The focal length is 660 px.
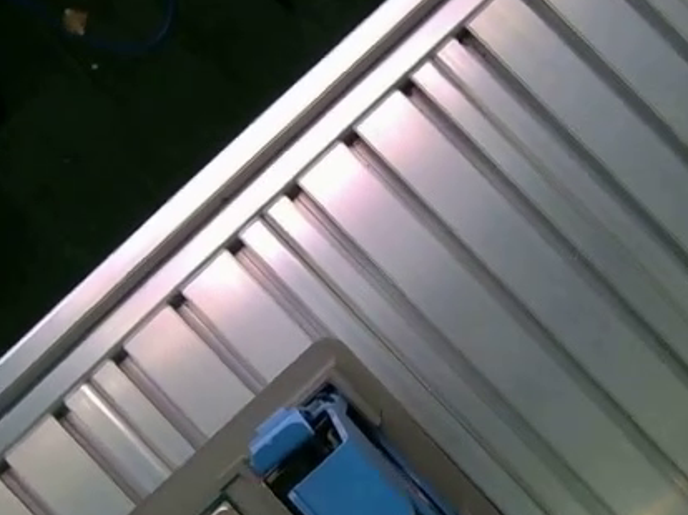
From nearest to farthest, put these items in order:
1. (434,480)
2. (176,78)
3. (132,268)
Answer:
(434,480) → (132,268) → (176,78)

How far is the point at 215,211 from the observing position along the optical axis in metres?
0.34

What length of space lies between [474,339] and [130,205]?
93.9cm

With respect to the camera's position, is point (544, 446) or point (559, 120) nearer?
point (544, 446)

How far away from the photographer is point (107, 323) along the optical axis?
32.8cm

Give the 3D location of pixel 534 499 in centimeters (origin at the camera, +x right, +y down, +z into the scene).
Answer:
(9.4, 11.9, 31.1)

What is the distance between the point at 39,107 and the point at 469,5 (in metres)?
1.03

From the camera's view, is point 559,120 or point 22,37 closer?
point 559,120

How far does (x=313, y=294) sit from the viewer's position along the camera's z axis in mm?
327

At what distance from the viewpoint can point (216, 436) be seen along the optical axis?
0.31 metres

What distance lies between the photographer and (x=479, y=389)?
31.8cm

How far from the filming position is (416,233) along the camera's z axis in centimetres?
32.9

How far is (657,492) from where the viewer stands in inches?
12.12

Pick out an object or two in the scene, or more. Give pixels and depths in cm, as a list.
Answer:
- disk (346,502): 16.3 cm

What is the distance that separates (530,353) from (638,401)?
5.9cm

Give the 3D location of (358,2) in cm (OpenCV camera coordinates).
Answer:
(2.6, -44.1, 118.3)

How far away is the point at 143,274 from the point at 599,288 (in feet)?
0.75

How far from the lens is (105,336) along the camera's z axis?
32.7 centimetres
